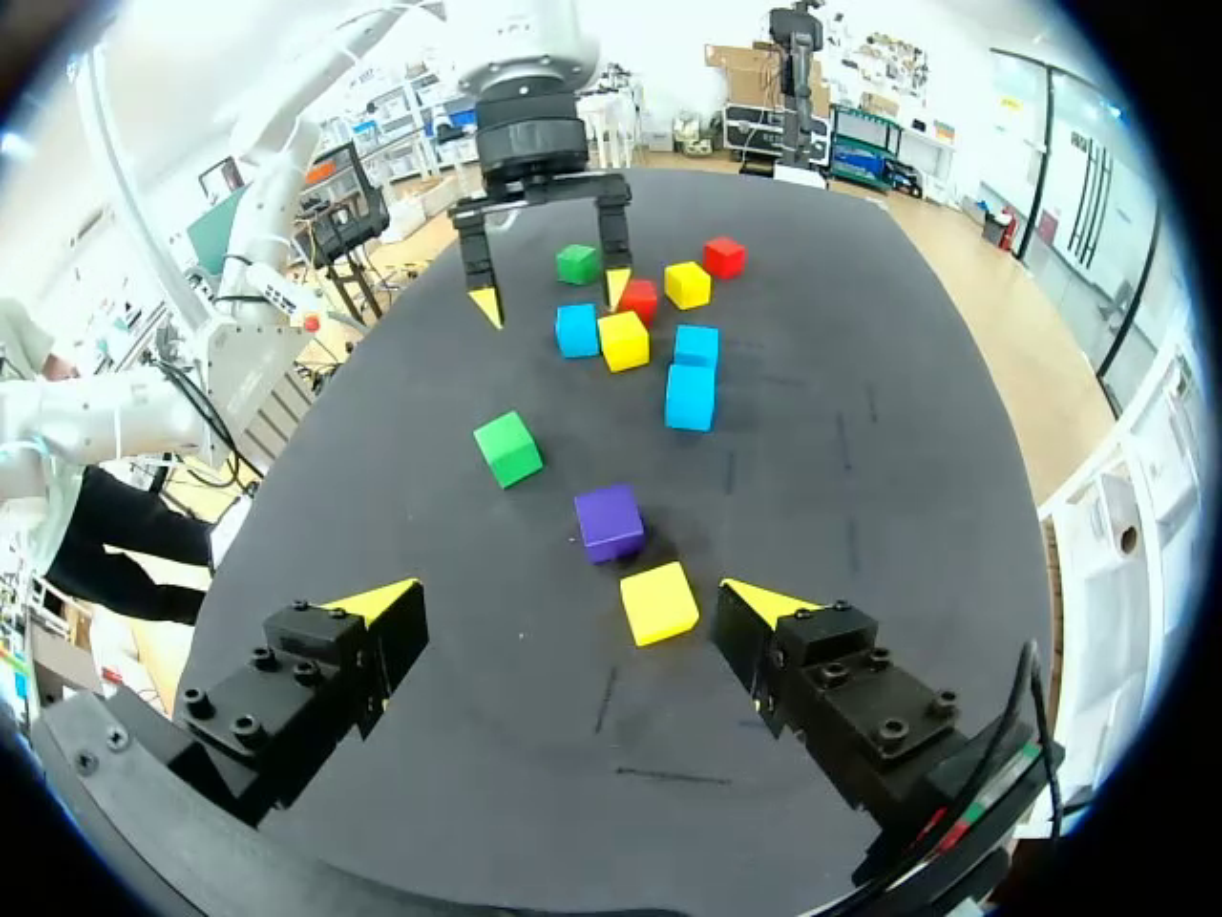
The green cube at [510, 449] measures 3.2cm across.
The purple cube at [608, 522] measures 3.0cm across.
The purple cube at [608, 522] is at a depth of 19.9cm.
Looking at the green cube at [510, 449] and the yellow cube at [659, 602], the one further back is the green cube.
